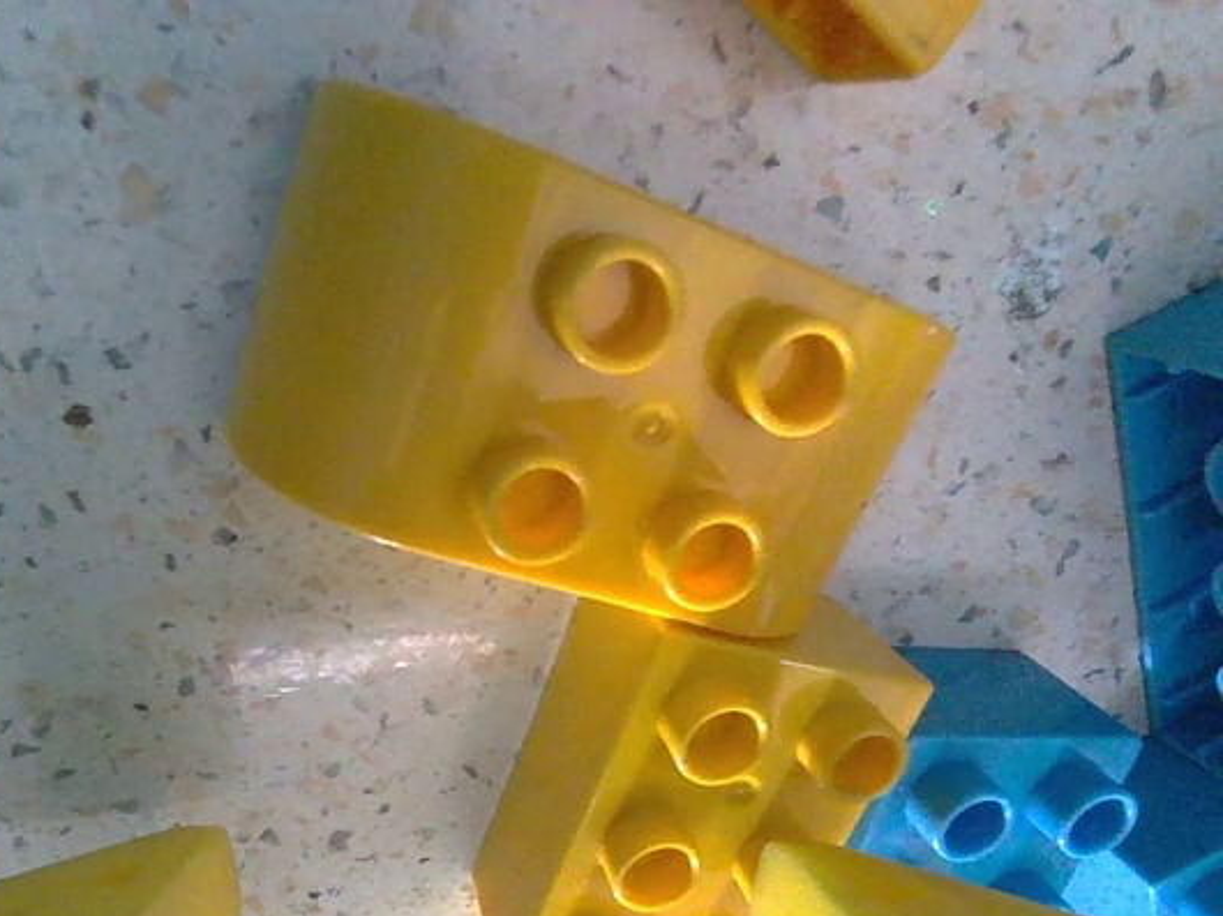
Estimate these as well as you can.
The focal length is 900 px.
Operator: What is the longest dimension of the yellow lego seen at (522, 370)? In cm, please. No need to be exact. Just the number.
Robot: 6
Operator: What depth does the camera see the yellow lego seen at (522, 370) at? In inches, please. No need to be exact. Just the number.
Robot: 3
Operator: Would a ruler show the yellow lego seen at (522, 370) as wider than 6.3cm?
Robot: no
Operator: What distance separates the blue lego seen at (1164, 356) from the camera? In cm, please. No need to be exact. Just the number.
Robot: 9
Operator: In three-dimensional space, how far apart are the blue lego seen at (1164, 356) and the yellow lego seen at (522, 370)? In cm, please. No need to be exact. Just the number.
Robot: 7
